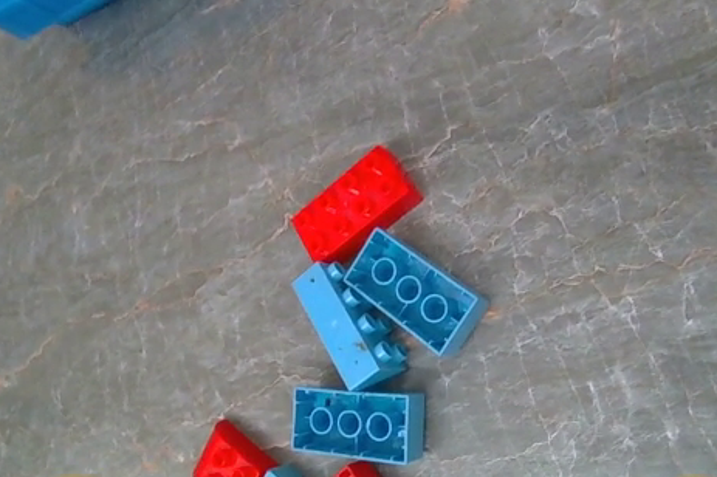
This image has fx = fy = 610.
How long is the red brick at (358, 205) physically in centimeters?
Answer: 6.5cm
What distance is the red brick at (358, 205) from the camera at in centimeters?
Answer: 30.7cm
Across, is the red brick at (358, 205) bigger than 7cm? Answer yes or no.
Answer: No
